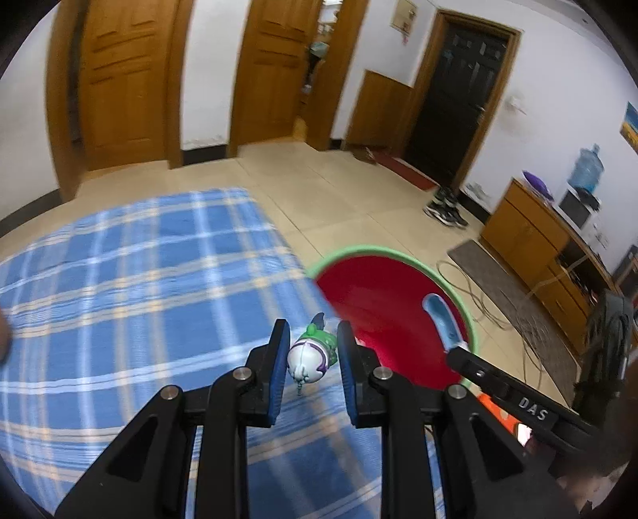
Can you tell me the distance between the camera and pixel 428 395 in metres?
0.069

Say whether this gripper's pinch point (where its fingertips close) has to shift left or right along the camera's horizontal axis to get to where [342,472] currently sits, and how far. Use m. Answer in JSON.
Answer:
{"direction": "right", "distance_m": 0.020}

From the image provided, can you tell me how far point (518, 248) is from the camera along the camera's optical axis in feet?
4.255

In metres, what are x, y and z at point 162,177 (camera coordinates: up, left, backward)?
(0.590, 1.044, -1.351)

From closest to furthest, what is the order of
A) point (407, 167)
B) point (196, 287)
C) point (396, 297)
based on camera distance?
point (196, 287), point (396, 297), point (407, 167)

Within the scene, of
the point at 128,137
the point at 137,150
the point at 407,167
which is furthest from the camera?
the point at 407,167

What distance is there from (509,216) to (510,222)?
0.046 metres

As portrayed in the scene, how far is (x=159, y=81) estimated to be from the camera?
1.060m

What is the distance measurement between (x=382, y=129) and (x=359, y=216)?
1.546 meters

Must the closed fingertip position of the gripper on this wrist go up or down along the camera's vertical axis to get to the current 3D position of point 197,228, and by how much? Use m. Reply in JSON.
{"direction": "up", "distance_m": 0.079}

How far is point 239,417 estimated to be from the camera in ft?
0.202

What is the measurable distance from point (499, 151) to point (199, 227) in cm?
243.3

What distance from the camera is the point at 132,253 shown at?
227mm

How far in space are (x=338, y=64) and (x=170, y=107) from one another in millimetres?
1401

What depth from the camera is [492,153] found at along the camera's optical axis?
165.7cm

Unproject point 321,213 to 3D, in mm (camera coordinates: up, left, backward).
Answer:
(290, -30, -1384)

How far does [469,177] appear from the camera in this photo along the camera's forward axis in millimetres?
1959

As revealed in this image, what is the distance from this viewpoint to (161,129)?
52.73 inches

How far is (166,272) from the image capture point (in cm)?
22.5

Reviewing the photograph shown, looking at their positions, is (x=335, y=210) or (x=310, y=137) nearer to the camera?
(x=335, y=210)

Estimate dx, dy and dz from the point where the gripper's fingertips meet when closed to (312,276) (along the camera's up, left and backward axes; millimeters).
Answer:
(20, 5, -173)

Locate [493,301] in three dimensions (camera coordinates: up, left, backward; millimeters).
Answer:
(-219, -1051, -1160)

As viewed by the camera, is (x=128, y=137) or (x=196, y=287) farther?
(x=128, y=137)

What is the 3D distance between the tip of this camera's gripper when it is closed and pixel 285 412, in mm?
89

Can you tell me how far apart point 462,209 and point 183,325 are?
246.2 cm

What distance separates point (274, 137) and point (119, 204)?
1.587 meters

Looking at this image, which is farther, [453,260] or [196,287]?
[453,260]
